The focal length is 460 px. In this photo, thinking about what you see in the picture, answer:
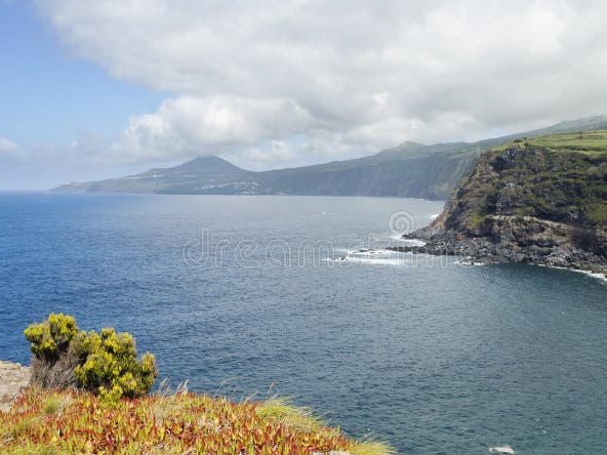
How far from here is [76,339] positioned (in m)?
27.7

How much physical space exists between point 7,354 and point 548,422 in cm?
6178

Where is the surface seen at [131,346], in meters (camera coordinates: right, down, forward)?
(-9.77, 6.91, 26.86)

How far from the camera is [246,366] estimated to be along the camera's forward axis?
182 feet

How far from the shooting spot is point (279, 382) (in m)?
51.0

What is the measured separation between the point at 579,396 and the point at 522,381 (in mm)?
5799

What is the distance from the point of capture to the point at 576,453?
116ft

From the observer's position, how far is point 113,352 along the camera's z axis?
84.5 feet

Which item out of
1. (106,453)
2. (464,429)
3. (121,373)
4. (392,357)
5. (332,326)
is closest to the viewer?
(106,453)

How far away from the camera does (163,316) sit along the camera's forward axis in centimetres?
7632

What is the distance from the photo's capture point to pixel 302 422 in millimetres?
17402

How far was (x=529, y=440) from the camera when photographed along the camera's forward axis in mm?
37621

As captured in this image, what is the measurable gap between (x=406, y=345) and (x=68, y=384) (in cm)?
4539

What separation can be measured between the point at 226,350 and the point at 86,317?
28032 mm

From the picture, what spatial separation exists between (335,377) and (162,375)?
19.7 meters

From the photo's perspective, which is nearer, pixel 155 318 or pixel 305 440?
pixel 305 440

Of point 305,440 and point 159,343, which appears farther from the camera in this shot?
point 159,343

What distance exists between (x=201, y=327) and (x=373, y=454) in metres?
59.4

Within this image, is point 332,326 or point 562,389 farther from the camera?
point 332,326

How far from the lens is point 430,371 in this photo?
52761 millimetres

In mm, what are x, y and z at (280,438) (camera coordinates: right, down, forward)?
(-626, 5946, 12782)

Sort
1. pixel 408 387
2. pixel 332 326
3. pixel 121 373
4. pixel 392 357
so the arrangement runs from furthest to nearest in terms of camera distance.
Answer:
pixel 332 326 → pixel 392 357 → pixel 408 387 → pixel 121 373

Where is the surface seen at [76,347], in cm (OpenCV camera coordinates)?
(-1302, 702, 2728)
